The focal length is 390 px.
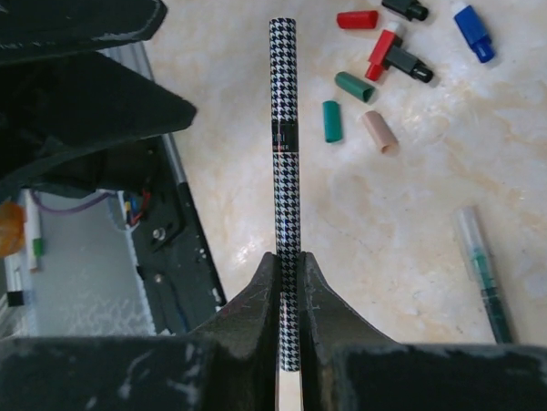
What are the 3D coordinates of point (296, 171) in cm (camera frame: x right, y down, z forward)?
(0.8, -1.2, 14.2)

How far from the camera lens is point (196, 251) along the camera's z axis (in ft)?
1.352

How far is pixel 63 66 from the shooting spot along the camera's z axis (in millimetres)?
199

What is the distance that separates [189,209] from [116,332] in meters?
0.209

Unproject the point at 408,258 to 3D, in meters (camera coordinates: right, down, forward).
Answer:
(0.090, 0.035, 0.257)

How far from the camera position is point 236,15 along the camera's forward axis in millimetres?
392

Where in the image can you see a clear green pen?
[482, 272]

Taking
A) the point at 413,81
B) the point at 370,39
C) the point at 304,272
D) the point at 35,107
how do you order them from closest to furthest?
the point at 304,272 → the point at 35,107 → the point at 413,81 → the point at 370,39

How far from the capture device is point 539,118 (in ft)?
0.681

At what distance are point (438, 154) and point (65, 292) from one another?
592 millimetres

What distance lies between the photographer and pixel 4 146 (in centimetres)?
19.6

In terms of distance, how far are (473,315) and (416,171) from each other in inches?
3.81

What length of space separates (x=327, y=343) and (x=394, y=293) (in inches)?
8.25

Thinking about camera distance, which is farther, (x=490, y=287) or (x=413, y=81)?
(x=413, y=81)

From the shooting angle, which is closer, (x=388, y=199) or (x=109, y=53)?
(x=388, y=199)

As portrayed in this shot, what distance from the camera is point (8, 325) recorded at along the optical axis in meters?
0.787

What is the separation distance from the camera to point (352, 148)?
0.956 ft

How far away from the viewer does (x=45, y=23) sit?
106 millimetres
